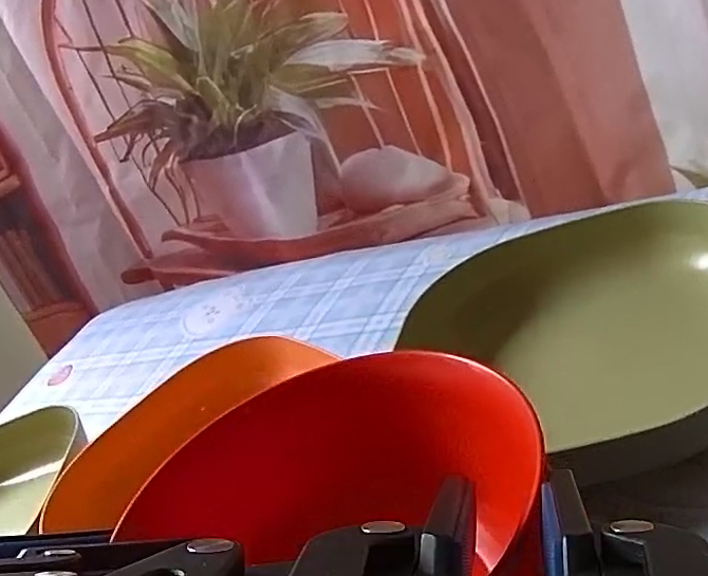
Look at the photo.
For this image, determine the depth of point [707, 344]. 269 mm
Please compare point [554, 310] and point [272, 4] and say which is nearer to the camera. point [554, 310]
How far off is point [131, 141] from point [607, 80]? 436 mm
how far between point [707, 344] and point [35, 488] 356 mm
